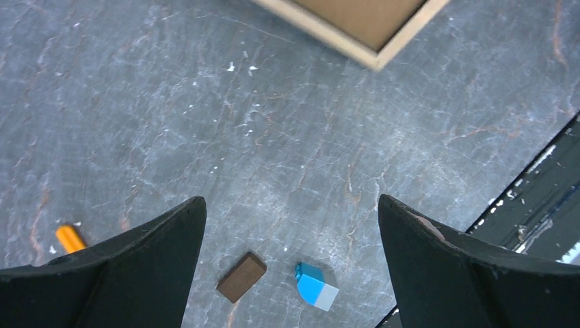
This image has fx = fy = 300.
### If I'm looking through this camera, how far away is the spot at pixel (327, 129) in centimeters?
35.2 cm

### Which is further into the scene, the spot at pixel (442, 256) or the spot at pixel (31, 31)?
the spot at pixel (31, 31)

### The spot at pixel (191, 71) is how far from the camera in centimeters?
33.9 cm

